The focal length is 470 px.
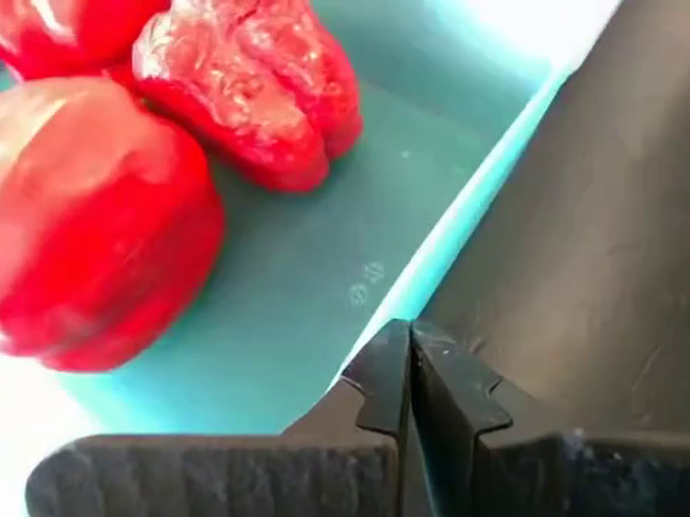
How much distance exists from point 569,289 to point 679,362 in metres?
0.041

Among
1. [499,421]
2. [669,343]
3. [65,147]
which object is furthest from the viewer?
[669,343]

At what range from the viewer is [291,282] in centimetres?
17.7

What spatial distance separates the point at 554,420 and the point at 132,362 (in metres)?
0.154

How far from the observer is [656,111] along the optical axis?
7.37 inches

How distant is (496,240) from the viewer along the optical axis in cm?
17.4

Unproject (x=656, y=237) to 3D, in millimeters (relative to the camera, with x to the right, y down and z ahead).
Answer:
(116, -8, 166)

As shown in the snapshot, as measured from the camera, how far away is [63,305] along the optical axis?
0.416 ft

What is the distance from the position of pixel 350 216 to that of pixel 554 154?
0.285ft

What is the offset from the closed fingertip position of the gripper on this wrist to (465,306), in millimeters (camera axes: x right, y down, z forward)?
(28, -3, 57)

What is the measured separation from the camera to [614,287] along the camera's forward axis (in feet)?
0.528

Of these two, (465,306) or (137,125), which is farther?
(465,306)

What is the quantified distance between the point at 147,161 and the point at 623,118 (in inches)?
7.19

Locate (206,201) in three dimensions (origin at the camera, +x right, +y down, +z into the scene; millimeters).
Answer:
(-45, -19, 154)

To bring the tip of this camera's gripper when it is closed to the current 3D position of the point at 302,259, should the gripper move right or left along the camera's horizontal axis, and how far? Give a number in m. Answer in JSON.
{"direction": "left", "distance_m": 0.032}

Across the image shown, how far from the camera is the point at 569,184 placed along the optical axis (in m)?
0.179

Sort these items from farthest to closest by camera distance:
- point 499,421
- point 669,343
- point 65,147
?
point 669,343, point 65,147, point 499,421

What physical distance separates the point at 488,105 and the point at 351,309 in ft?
0.335

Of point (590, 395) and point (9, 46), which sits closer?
point (590, 395)

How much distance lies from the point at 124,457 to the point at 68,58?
181 millimetres

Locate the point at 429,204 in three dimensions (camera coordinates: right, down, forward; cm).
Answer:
(3.3, -2.1, 18.0)

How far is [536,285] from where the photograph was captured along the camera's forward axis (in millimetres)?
165

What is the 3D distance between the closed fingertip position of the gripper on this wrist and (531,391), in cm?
6.7

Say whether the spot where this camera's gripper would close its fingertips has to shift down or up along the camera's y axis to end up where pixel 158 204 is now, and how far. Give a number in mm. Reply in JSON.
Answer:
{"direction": "up", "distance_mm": 36}

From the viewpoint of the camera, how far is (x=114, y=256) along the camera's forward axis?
0.434 feet

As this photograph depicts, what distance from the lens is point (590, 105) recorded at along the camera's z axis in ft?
0.630

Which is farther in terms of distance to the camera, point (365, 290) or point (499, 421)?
point (365, 290)
